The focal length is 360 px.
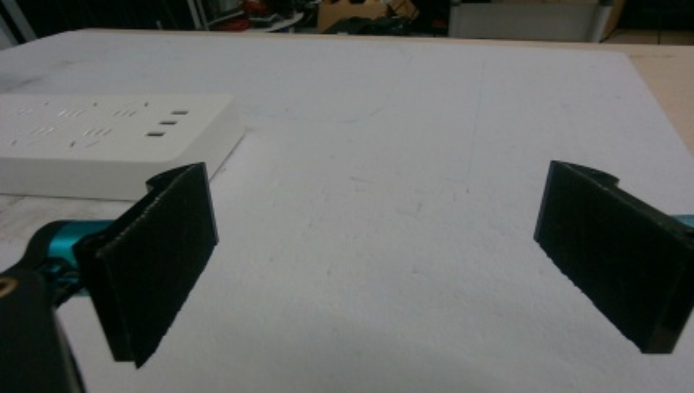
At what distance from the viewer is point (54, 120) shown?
240 millimetres

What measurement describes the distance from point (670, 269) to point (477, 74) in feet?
0.98

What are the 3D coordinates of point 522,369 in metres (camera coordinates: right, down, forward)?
(0.061, 0.060, 0.122)

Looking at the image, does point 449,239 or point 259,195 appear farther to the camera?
point 259,195

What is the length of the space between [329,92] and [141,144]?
165 millimetres

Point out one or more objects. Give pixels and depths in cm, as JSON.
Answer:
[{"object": "strip", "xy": [105, 154], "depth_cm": 19.8}]

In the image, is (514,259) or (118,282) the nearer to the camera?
(118,282)

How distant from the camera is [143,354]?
6.5 cm

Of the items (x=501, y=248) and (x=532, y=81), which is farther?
(x=532, y=81)

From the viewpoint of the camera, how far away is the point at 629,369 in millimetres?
120

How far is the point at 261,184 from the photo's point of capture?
0.22m

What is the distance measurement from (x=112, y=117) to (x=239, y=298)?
16.9cm

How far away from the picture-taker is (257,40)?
18.30 inches

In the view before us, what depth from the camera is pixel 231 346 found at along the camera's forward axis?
13.6 cm

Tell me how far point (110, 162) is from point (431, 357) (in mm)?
190

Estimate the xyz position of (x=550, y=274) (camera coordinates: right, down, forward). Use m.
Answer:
(0.087, 0.033, 0.151)

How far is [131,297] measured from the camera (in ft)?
0.20

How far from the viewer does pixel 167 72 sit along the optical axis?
1.282ft
